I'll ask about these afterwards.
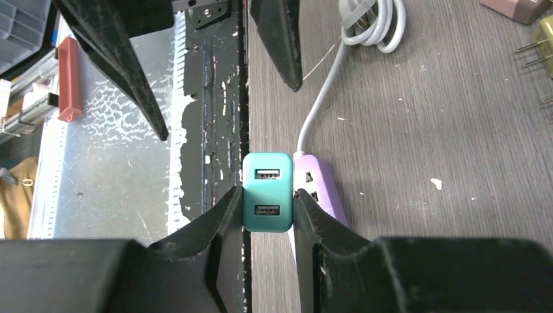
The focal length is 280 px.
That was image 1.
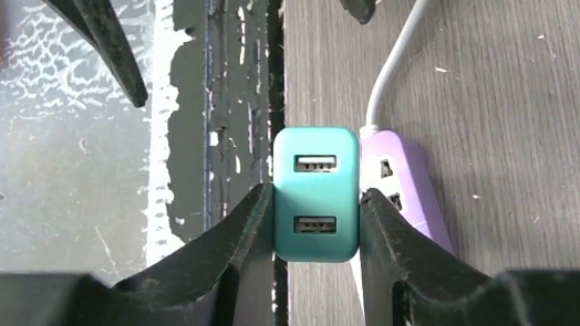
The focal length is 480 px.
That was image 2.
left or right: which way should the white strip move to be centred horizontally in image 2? right
